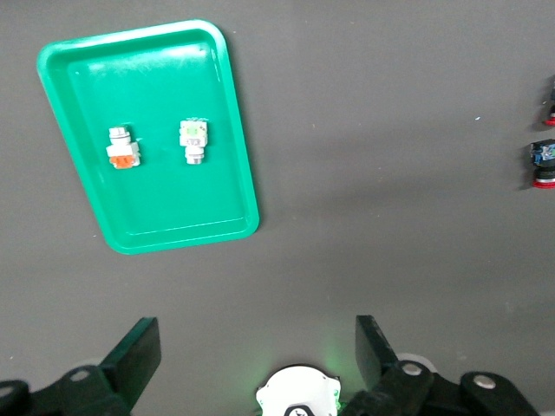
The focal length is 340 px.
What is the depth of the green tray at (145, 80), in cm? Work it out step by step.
Actual span ≈ 33.2 cm
Opposite edges: (127, 32), (168, 248)
Span in pixels = sqrt((168 - 127)^2 + (248 - 32)^2) = 220 px
Depth = focal length * actual span / span in pixels = 340 * 33.2 / 220 = 51.3 cm
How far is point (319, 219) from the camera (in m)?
0.59
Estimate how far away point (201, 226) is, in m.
0.59
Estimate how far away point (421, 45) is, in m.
0.49
